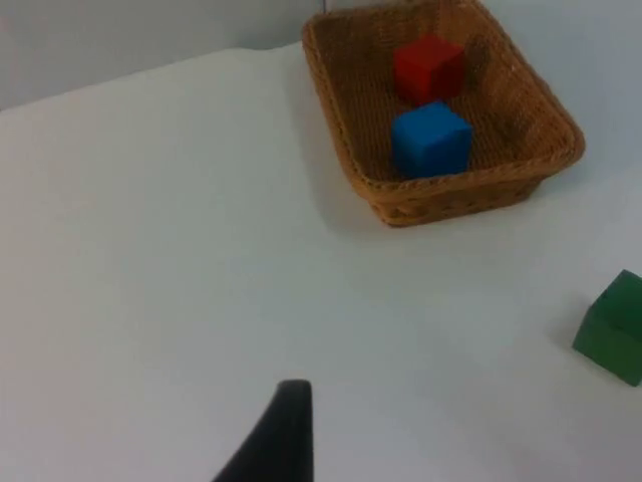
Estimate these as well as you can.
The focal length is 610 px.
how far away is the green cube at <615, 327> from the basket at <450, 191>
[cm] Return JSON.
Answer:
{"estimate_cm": 15.2}
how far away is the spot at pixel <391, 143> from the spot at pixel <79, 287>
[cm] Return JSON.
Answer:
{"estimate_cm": 29.4}
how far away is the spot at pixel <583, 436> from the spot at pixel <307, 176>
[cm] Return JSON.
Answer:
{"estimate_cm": 32.2}
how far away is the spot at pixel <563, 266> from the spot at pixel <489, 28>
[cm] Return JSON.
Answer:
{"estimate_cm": 26.9}
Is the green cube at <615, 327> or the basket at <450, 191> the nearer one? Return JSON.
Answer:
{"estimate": "green cube"}
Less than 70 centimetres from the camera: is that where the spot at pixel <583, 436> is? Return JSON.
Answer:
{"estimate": true}
